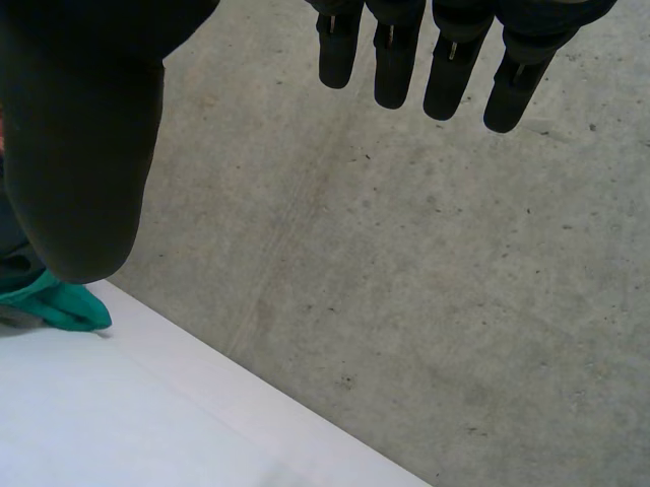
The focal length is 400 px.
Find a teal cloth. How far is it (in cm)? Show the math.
Position in the image: (66, 306)
Endpoints: (23, 287), (109, 324)
Span in pixels = sqrt((109 - 23)^2 + (324 - 287)^2) = 94 px
Actual span ≈ 12.7 cm
Distance from the camera = focal length * actual span / span in pixels = 400 * 12.7 / 94 = 54.0 cm
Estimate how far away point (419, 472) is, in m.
0.62
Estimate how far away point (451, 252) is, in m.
0.63
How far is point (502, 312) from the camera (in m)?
0.60
